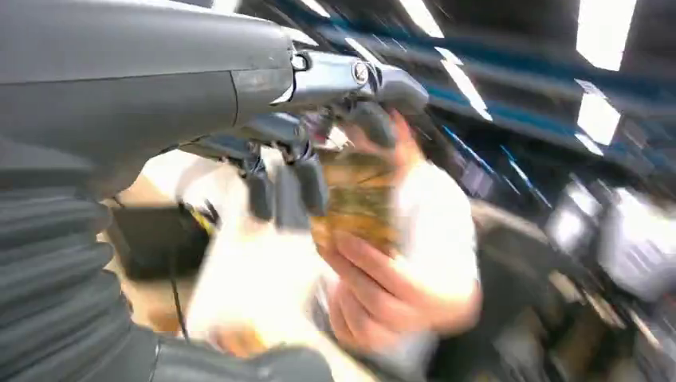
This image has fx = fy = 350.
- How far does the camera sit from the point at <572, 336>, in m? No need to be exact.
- 1.54m.
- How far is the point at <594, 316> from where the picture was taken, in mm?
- 1519mm.
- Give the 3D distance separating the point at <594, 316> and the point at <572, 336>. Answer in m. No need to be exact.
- 0.13m.
